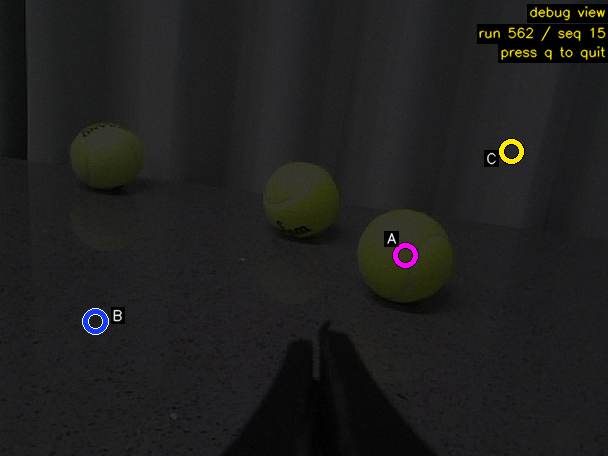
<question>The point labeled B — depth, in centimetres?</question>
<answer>35.4 cm</answer>
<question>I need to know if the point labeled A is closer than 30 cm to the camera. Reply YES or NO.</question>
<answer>NO</answer>
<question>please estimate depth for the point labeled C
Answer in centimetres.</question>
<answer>65.2 cm</answer>
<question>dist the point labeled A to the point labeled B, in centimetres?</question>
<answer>19.7 cm</answer>
